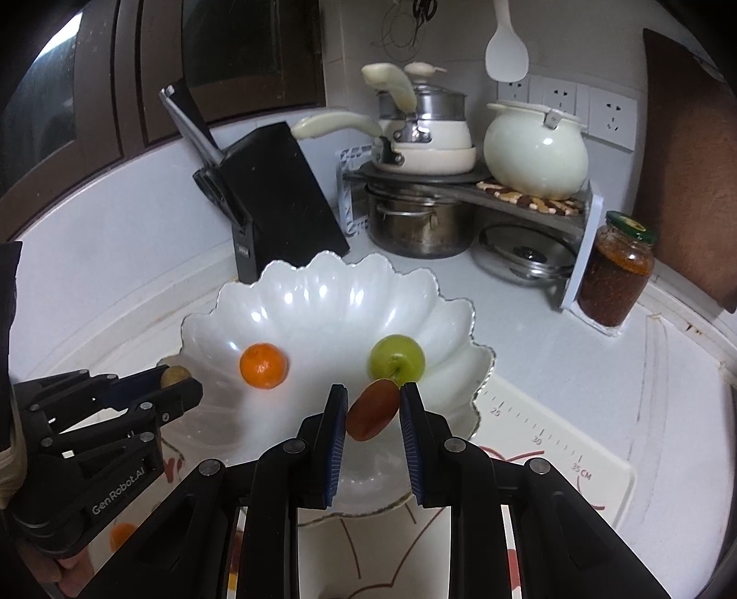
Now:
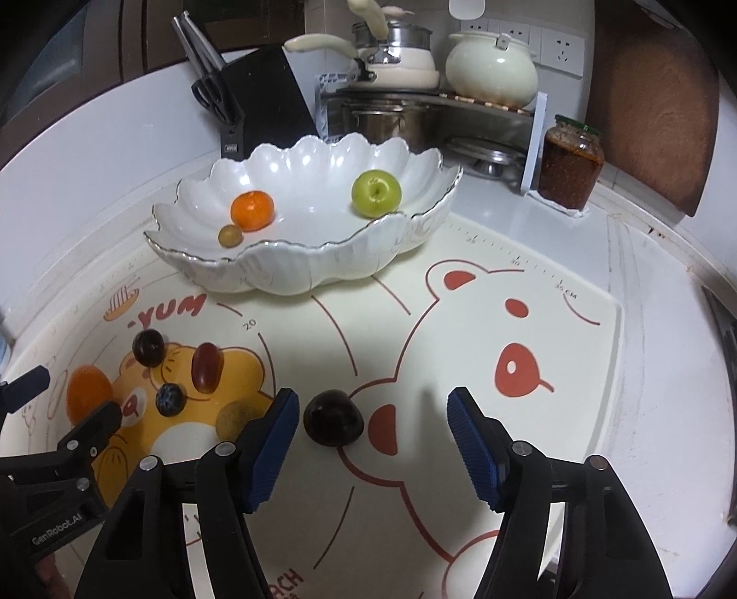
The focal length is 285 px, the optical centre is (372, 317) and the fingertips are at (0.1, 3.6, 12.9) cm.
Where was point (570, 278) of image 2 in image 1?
[591, 449]
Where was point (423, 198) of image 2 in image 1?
[449, 370]
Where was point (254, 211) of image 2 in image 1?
[264, 375]
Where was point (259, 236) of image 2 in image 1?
[270, 397]
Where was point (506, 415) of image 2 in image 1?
out of view
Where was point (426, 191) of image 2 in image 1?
[453, 360]
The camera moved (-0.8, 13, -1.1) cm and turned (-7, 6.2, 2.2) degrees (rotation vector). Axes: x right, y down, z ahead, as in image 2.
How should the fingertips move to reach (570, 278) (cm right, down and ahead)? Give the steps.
Same point in image 1: (591, 449)
Lens distortion: too large to triangulate
Depth ≈ 22.9 cm
Right of the camera ≈ 19.5 cm
Down from the camera ≈ -3.8 cm
Offset = (right, down, depth) - fingertips = (19.5, -3.8, 22.9) - (0.1, 3.6, 12.9) = (19.4, -7.4, 10.0) cm
Between the fingers? no
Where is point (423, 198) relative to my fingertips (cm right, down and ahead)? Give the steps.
Same point in image 1: (449, 370)
Lens distortion: too large to triangulate
Depth ≈ 25.7 cm
Right of the camera ≈ 5.0 cm
Down from the camera ≈ -11.5 cm
Offset = (right, down, depth) - fingertips = (5.0, -11.5, 25.7) - (0.1, 3.6, 12.9) = (4.9, -15.1, 12.8) cm
Between the fingers? no
